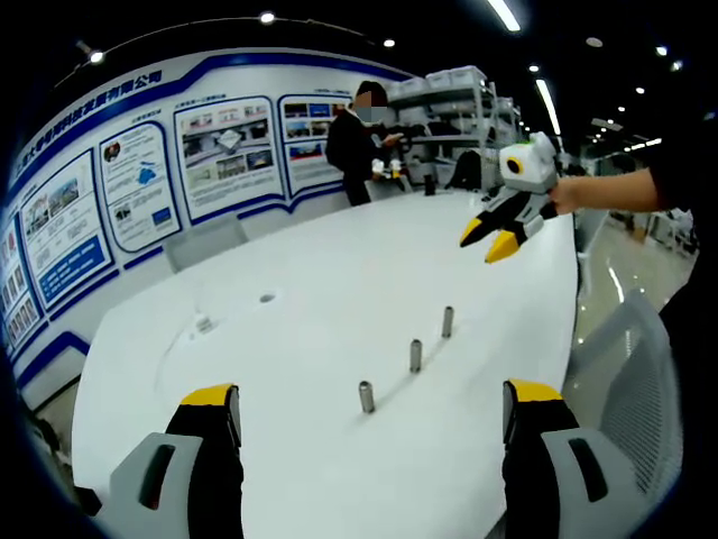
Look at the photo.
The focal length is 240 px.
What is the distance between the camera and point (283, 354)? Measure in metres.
about 0.374 metres
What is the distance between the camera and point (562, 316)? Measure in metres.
about 0.353 metres
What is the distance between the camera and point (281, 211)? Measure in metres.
about 2.226 metres
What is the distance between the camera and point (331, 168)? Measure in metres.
about 2.453 metres
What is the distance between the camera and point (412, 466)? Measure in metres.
about 0.195 metres
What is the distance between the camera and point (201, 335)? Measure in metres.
about 0.425 metres
